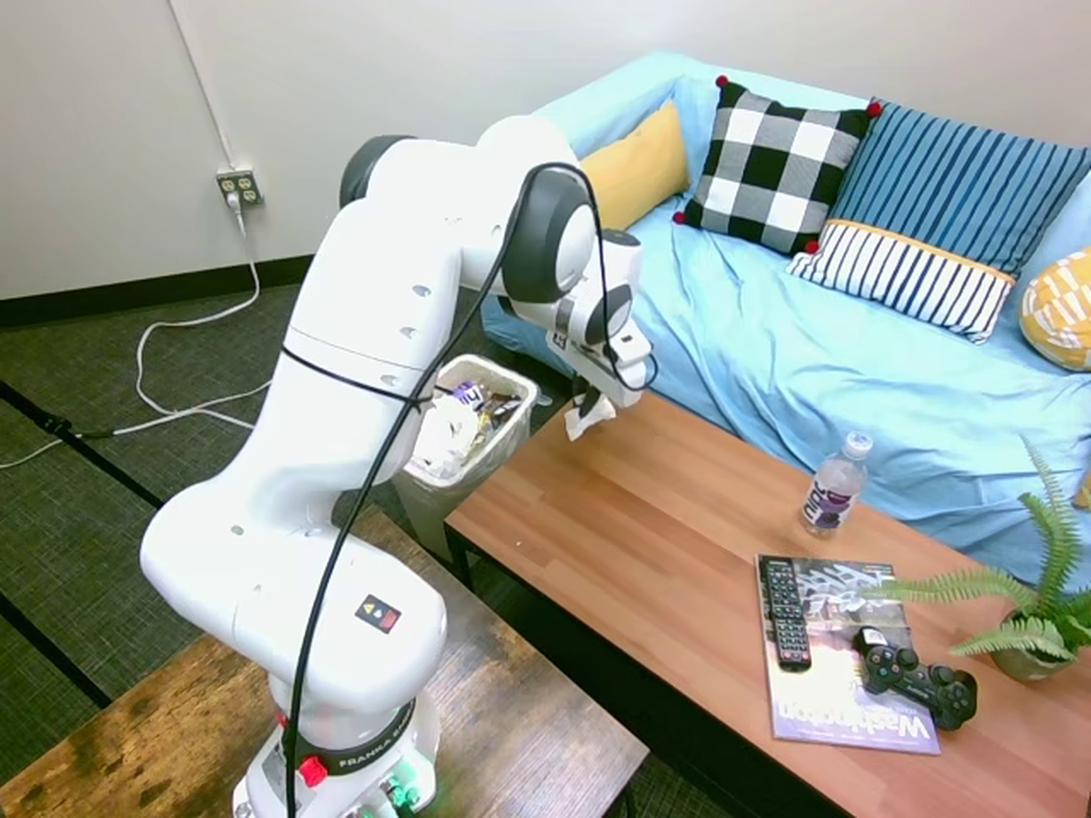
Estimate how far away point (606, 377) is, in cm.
104.7
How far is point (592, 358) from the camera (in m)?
1.06
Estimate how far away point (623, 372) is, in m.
1.00
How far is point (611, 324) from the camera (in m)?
0.90
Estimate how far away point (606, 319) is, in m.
0.88
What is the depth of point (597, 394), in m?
1.11
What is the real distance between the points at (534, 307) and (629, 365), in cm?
18.8
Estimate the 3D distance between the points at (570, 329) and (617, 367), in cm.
13.3
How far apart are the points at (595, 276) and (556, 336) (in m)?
0.23
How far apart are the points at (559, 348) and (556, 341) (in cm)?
1.3
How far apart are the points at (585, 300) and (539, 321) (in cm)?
7.9
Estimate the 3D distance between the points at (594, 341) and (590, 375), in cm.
17.4
